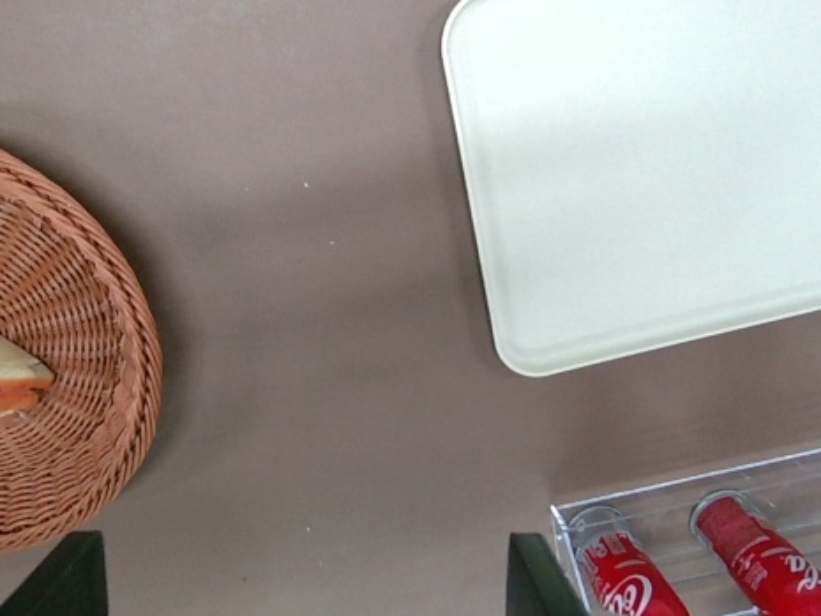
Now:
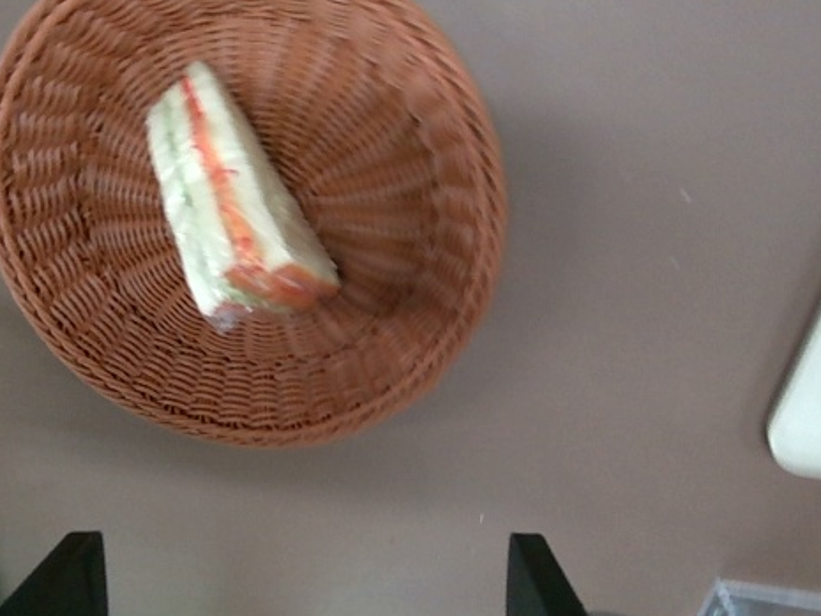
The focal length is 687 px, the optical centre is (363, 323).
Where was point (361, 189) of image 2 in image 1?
[33, 290]
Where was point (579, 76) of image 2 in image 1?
[160, 129]
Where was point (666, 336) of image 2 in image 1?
[362, 306]
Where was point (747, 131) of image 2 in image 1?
[319, 114]
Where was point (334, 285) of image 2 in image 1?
[32, 377]
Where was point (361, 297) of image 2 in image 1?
[81, 377]
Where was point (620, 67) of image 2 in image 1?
[188, 109]
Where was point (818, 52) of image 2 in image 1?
[334, 32]
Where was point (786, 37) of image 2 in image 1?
[303, 32]
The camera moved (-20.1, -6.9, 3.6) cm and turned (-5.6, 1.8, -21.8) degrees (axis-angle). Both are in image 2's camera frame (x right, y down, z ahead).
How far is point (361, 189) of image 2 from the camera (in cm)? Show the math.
In image 1: (33, 290)
Lens distortion: small
With the camera's turn undone = (33, 290) rotated by (5.6, -1.8, 21.8) degrees = (50, 94)
Disparity in x = 50 - 361 = -311 px
Pixels from centre = 50 - 363 = -313 px
Depth = (focal length * move right - pixels from centre * move ahead) / disparity = (687 * (-20.1) - (-313) * 3.6) / (-311) = (-13808.7 - (-1126.8)) / (-311) = -12681.9 / (-311) = 40.8 cm
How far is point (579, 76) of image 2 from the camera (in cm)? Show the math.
In image 1: (160, 129)
Lens distortion: small
With the camera's turn undone = (160, 129) rotated by (5.6, -1.8, 21.8) degrees = (233, -16)
Disparity in x = 233 - 579 = -346 px
Pixels from centre = 233 - 363 = -130 px
Depth = (focal length * move right - pixels from centre * move ahead) / disparity = (687 * (-20.1) - (-130) * 3.6) / (-346) = (-13808.7 - (-468)) / (-346) = -13340.7 / (-346) = 38.6 cm
